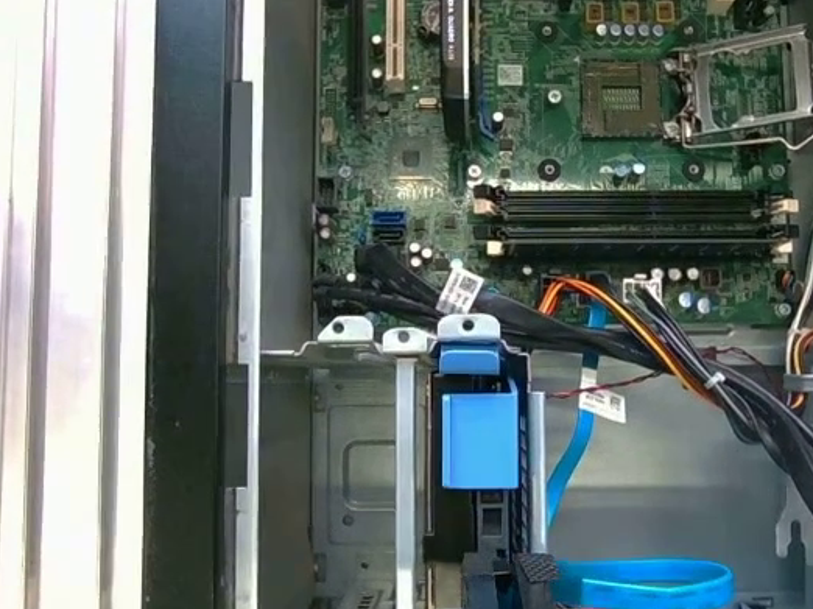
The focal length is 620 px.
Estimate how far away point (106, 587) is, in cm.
32.5
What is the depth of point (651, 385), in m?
0.333
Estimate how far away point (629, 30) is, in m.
0.323
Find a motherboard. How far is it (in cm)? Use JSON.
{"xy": [505, 98], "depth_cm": 32.4}
